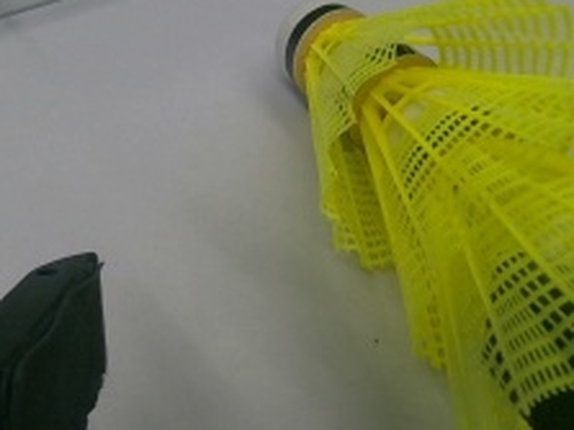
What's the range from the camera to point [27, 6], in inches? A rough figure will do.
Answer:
8
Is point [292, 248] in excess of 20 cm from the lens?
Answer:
no
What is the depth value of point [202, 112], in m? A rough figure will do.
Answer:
0.17
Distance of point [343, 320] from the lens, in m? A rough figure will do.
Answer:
0.13
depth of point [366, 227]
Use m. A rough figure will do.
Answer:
0.13
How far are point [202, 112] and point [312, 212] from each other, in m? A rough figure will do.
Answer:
0.05
